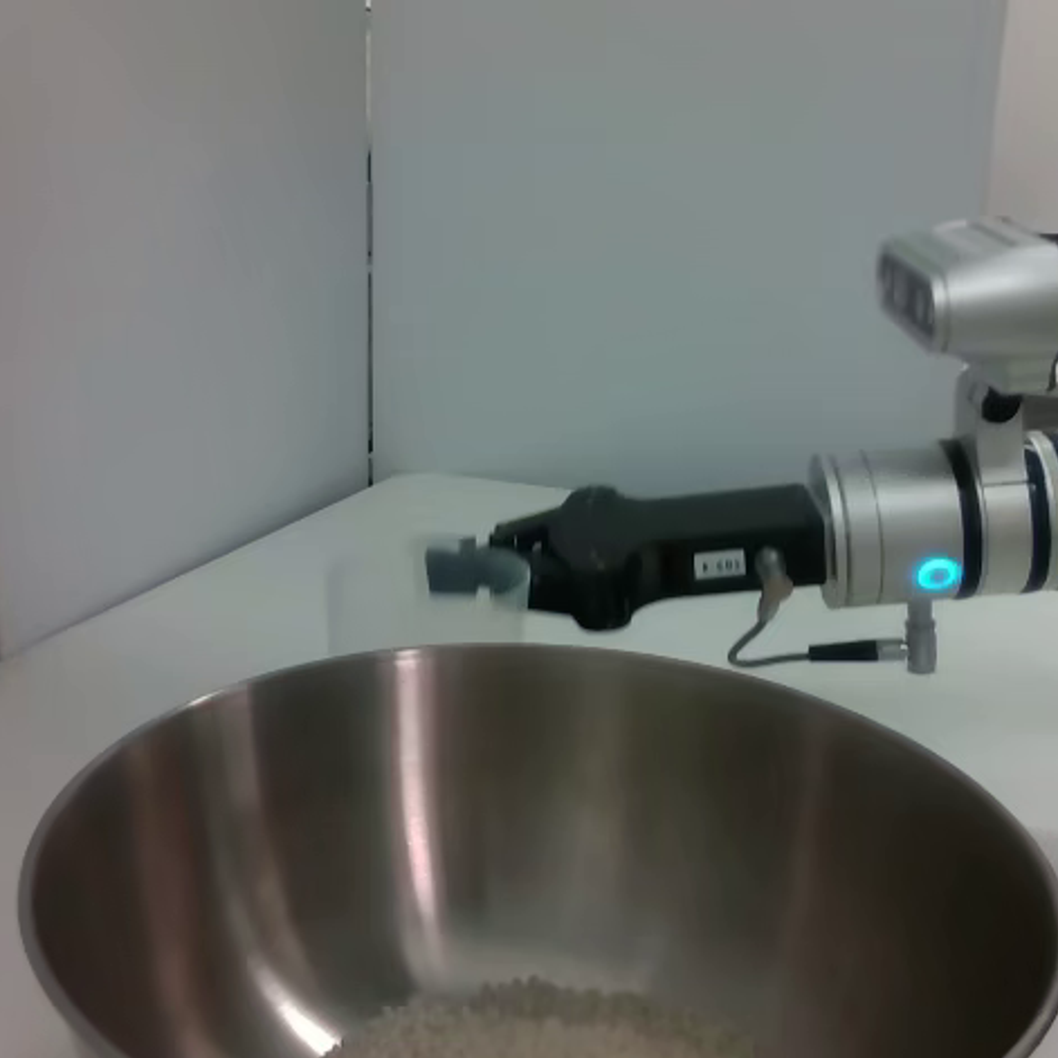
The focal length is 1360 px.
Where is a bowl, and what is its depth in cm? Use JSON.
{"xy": [340, 841], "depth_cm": 38.4}
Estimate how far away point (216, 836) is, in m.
0.356
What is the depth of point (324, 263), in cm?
87.2
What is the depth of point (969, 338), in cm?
40.4
